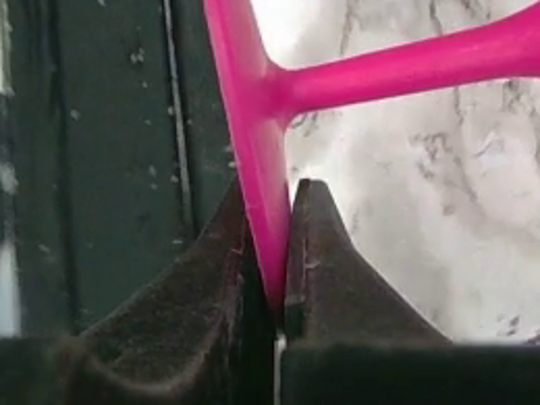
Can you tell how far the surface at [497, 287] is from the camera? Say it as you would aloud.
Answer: Two hundred eighty-seven millimetres
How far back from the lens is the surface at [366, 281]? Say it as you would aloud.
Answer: Ninety-five millimetres
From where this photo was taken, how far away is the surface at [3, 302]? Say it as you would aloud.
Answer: Two hundred ninety-five millimetres
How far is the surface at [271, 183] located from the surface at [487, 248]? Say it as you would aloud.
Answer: One hundred ninety-three millimetres
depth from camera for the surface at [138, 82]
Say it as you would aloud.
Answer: Three hundred two millimetres
